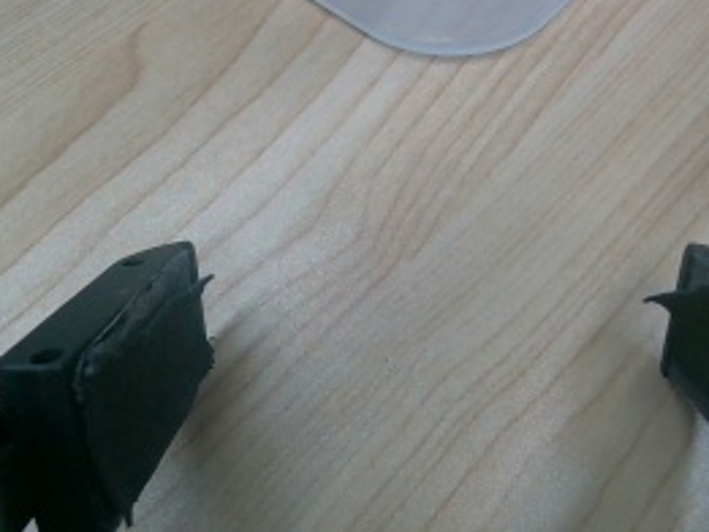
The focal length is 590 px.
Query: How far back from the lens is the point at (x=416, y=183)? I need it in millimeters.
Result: About 117 mm.
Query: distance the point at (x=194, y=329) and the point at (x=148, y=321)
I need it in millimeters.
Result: ~12 mm
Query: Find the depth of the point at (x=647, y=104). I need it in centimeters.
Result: Estimated at 12.3 cm.
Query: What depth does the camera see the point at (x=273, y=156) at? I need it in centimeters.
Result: Close to 12.2 cm.
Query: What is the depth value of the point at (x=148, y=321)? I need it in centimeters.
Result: Estimated at 7.5 cm.
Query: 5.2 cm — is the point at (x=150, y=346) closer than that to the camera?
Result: nope
